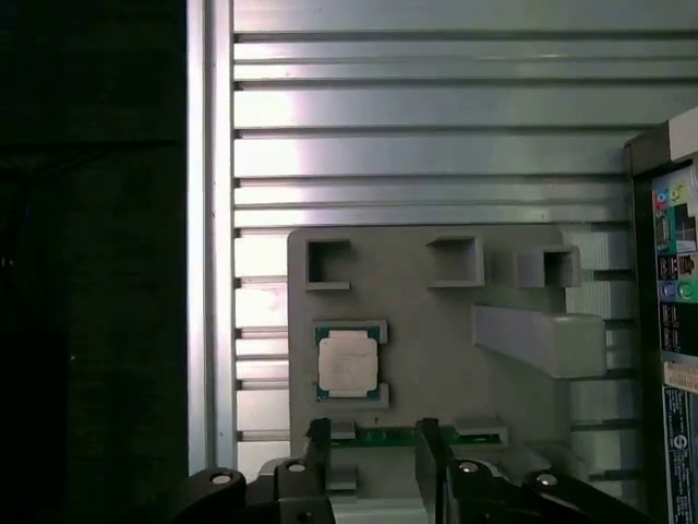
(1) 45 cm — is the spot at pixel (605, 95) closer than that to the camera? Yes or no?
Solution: Yes
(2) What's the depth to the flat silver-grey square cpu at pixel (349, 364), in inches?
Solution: 12.5 in
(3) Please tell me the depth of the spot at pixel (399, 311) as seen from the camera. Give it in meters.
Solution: 0.336 m
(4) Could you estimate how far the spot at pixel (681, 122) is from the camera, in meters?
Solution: 0.284 m
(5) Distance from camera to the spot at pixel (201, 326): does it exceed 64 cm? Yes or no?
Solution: No
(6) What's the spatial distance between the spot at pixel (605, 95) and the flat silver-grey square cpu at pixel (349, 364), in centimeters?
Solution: 30.1 cm
